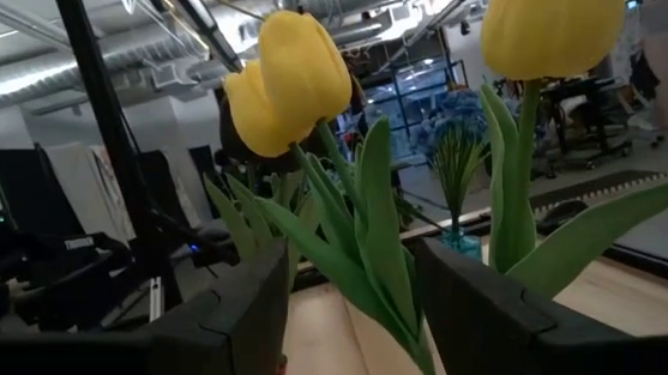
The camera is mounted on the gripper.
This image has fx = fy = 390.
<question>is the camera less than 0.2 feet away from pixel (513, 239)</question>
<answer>no</answer>
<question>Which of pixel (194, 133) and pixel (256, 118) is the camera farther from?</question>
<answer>In terms of distance to the camera, between pixel (194, 133) and pixel (256, 118) the larger belongs to pixel (194, 133).</answer>
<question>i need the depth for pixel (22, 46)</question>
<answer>The estimated depth of pixel (22, 46) from the camera is 11.7 feet.</answer>
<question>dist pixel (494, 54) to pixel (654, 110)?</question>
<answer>A string stretched from pixel (494, 54) to pixel (654, 110) would measure 18.9 feet.</answer>
